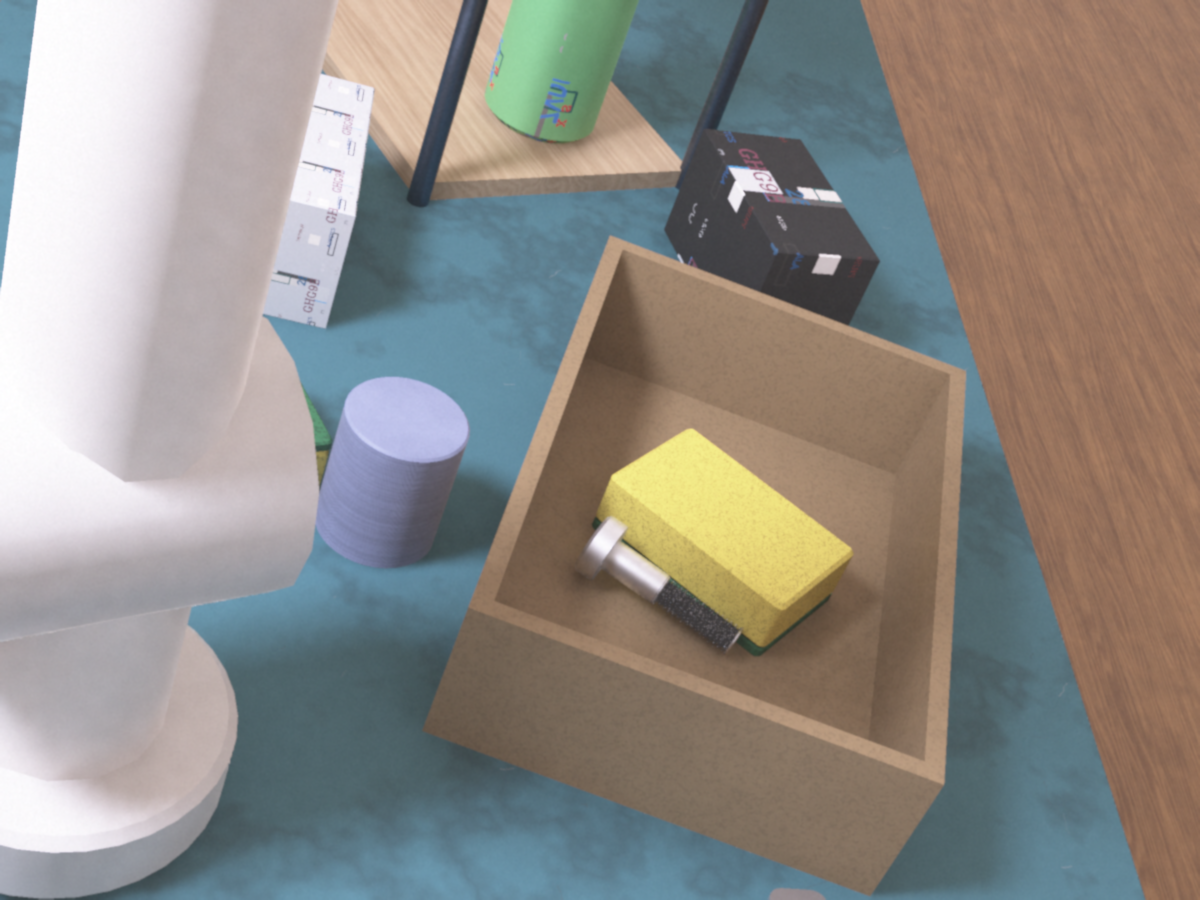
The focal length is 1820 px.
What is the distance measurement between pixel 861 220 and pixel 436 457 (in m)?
0.509

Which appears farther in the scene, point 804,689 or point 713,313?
point 713,313

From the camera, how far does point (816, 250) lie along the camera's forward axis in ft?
3.286

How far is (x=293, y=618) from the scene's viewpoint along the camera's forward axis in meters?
0.780

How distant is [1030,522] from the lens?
7.515 feet

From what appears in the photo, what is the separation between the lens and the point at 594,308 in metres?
0.892

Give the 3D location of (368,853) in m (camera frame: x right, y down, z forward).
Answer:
(-0.089, 0.155, 0.700)

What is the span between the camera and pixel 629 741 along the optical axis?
73.5 cm

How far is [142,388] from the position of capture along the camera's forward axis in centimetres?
52.9

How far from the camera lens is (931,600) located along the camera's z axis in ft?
2.652

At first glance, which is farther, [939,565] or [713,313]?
[713,313]

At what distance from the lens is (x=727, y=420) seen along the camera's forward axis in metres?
0.981

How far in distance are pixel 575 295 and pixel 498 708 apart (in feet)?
1.156

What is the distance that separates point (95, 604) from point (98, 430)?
6.2 cm

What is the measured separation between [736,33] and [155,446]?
0.636 m

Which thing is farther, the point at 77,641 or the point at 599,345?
the point at 599,345

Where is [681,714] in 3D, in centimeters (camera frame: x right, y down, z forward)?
(3.2, 10.5, 72.1)
